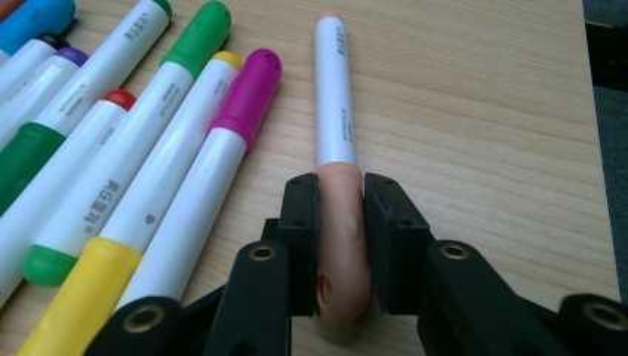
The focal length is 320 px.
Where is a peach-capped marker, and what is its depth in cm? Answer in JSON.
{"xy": [342, 261], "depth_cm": 8.0}
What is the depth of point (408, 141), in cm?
13.2
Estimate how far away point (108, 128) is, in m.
0.12
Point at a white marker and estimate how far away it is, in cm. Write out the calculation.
Location: (59, 67)
Edges: (27, 85), (45, 104)
Apparent span = √((45 − 27)² + (104 − 85)²) = 26 px
Actual span ≈ 1.0 cm
Depth = focal length × actual span / apparent span = 320 × 1.0 / 26 = 12.3 cm
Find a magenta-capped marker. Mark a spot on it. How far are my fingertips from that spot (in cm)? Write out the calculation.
Where the fingertips would meet: pixel (338, 196), depth ≈ 11.2 cm
Magenta-capped marker: pixel (240, 114), depth ≈ 12.1 cm
Ahead = object depth − fingertip depth = 12.1 − 11.2 = 0.9 cm
Right of the fingertips ≈ -3.6 cm
Down from the fingertips ≈ -3.0 cm
Straight-line distance = √(ahead² + right² + down²) = √(0.9² + (-3.6)² + (-3.0)²) = 4.8 cm
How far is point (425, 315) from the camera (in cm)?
6.9
